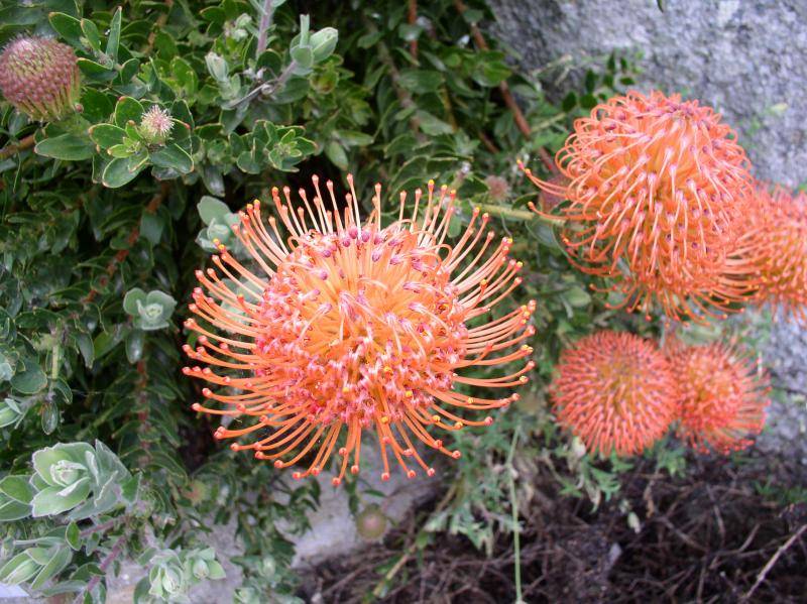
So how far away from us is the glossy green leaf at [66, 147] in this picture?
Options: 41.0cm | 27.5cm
41.0cm
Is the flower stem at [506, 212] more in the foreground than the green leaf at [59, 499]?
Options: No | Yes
No
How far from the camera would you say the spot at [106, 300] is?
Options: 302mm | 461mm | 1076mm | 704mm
461mm
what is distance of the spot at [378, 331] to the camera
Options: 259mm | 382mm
382mm
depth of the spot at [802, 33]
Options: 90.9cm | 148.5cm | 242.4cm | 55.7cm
55.7cm
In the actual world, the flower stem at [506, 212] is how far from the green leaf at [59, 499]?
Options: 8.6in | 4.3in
8.6in
